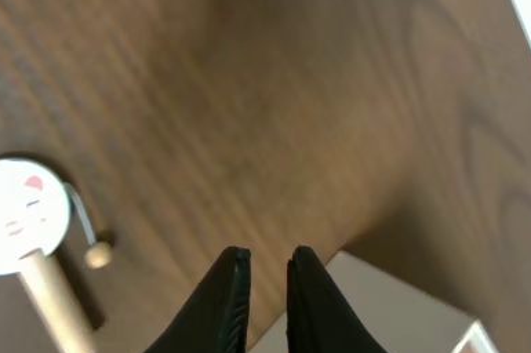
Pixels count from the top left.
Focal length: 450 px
Is the little rattle drum leftwards compared to the claw? (Y/N) Y
How far is it, along the gripper's heading, from the fingertips to the little rattle drum? Tell me briefly. Around 0.089 m to go.
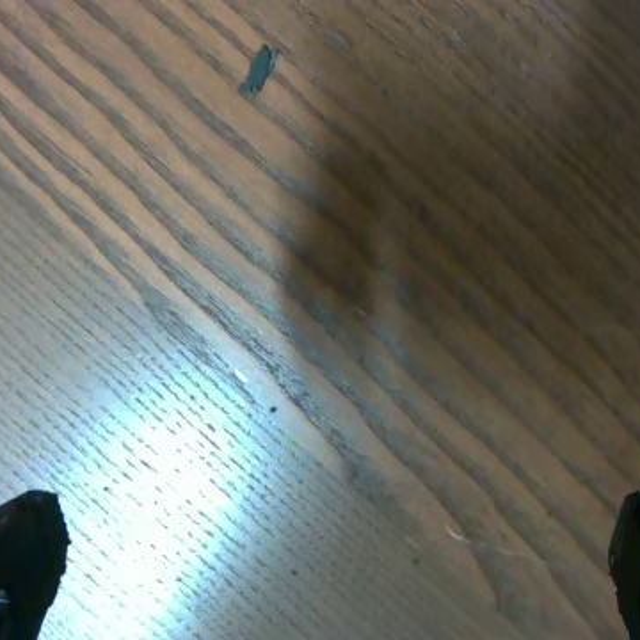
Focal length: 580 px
Is the small dark fleck at column 265, row 56 leftwards compared to the claw? (Y/N) Y
How far is it, along the gripper's heading, from the fingertips to the small dark fleck at column 265, row 56? Tell me briefly. Around 0.109 m to go.
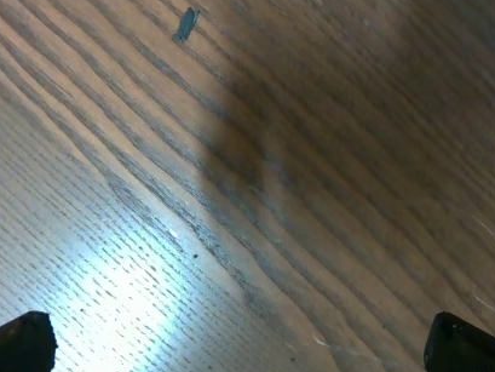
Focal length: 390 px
Is the small dark fleck at column 188, row 21 leftwards compared to the claw? (Y/N) Y
How far is it, along the gripper's heading, from the fingertips to the small dark fleck at column 188, row 21? Tell me briefly. Around 0.108 m to go.
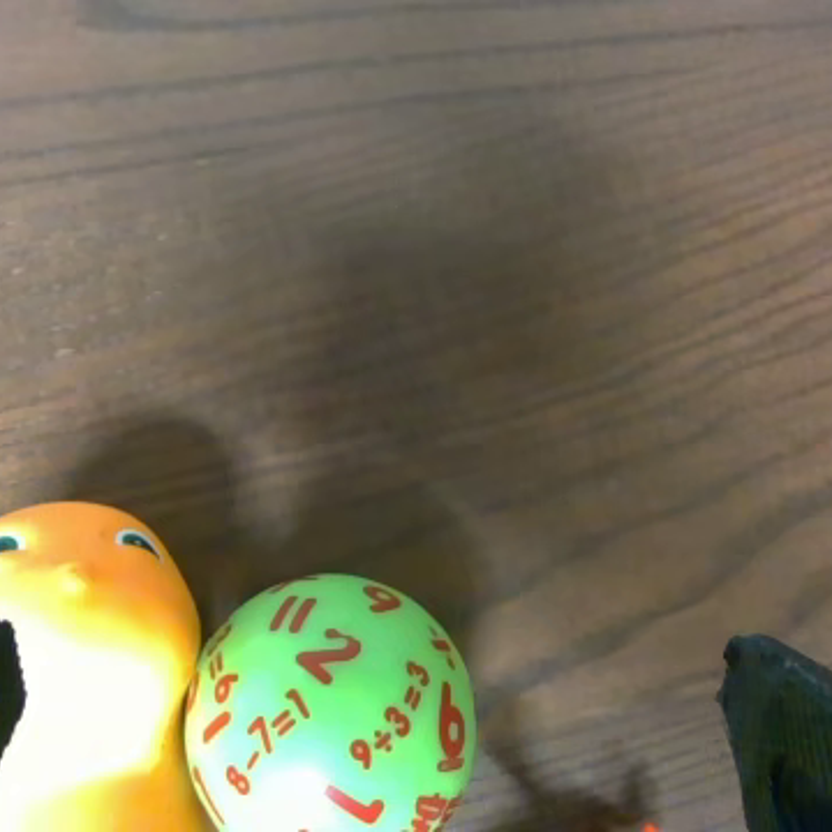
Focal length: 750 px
Is the yellow duck leftwards compared to the claw? (Y/N) Y
How far is it, along the gripper's heading, from the fingertips to the green numbered ball? Tell me briefly. Around 0.039 m to go.
